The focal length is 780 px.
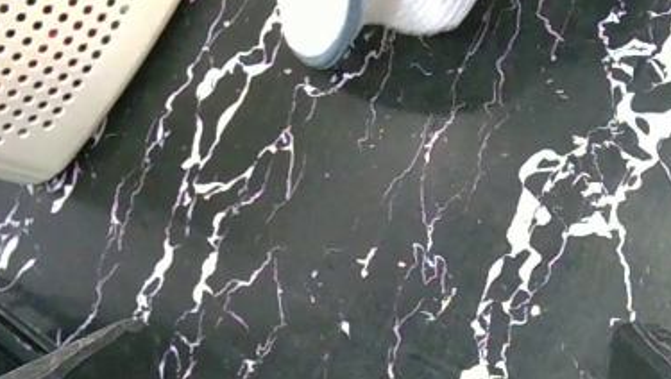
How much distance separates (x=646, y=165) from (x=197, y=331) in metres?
0.253

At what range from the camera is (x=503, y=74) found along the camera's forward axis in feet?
1.227

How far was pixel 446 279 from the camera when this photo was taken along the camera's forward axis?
1.189ft

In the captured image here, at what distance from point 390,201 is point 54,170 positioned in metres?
0.239

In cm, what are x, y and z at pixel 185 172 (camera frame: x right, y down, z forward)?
(-8.6, -0.9, 46.9)

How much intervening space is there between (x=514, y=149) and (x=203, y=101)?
20.0 cm

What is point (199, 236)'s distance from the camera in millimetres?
451

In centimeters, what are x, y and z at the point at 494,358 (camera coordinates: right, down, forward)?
(7.2, 7.6, 34.0)

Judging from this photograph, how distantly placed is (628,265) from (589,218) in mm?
27

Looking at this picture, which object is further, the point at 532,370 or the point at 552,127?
the point at 552,127

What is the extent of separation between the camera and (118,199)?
492mm

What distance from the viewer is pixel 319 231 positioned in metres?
0.408

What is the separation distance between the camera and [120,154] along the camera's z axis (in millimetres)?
502

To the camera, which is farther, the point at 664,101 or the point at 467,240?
the point at 467,240

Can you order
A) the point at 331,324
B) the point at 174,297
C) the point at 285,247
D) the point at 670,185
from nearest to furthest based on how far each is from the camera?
the point at 670,185 < the point at 331,324 < the point at 285,247 < the point at 174,297

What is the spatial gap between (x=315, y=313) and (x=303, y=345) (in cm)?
1.8

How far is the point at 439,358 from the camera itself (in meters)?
0.354

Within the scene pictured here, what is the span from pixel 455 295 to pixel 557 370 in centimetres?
6.0

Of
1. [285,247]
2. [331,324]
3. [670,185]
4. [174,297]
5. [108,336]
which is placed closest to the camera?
[108,336]

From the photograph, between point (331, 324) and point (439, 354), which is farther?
point (331, 324)

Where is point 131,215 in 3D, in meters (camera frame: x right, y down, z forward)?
(-0.121, 0.017, 0.484)

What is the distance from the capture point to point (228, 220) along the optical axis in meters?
0.442

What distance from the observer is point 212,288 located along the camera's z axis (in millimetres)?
436
